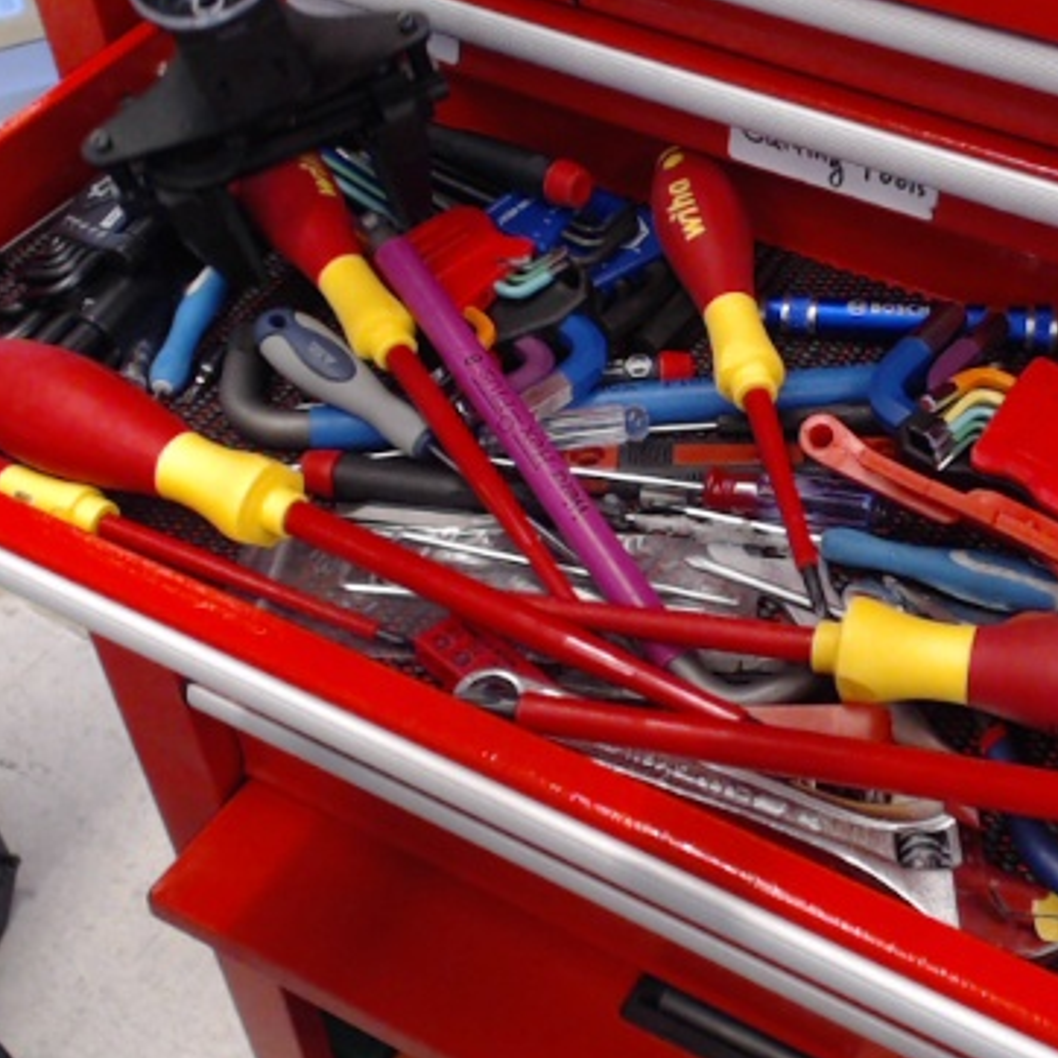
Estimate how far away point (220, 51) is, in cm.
47.7
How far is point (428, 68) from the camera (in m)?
0.529
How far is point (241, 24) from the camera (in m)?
0.462
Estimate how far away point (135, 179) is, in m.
0.514
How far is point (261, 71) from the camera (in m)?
0.490
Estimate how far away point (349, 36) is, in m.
0.514
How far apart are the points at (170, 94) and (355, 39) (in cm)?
5.4
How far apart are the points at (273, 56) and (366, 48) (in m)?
0.033
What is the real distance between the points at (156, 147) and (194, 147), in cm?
2.2
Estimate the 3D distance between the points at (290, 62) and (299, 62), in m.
0.003
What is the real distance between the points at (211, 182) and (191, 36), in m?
0.069
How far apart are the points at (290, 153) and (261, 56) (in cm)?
4.7
